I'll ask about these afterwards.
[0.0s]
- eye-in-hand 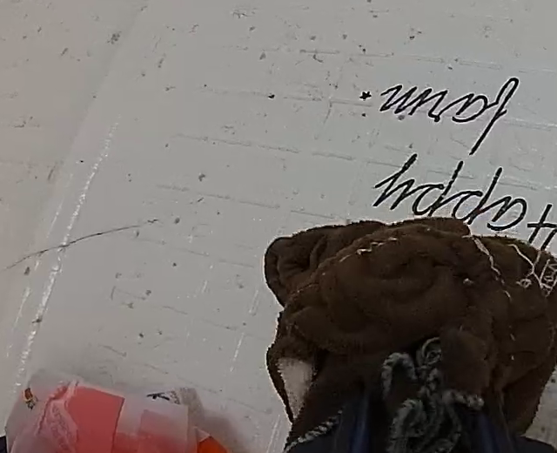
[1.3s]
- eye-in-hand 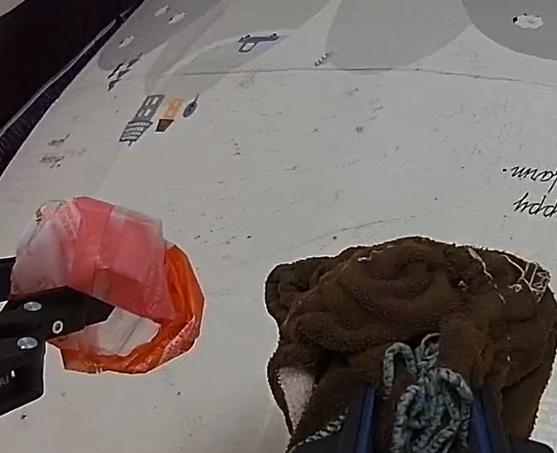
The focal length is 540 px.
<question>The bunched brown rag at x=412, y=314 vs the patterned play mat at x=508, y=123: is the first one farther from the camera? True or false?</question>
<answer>False</answer>
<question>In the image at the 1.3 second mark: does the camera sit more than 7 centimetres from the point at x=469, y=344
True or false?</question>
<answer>True</answer>
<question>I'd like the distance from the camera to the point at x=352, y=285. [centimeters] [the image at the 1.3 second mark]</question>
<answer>12.7</answer>
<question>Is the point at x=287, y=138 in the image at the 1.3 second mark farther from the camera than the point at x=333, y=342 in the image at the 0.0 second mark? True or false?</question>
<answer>True</answer>
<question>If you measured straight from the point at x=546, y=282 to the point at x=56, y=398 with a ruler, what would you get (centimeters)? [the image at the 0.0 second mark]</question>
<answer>14.6</answer>
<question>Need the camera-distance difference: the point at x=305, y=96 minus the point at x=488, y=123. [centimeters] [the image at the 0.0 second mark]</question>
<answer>4.2</answer>
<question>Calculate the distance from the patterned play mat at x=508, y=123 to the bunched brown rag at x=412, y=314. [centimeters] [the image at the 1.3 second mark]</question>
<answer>50.4</answer>
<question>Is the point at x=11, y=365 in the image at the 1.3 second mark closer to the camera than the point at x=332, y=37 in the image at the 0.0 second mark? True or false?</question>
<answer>True</answer>
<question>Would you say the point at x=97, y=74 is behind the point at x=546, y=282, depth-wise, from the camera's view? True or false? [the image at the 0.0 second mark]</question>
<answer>True</answer>
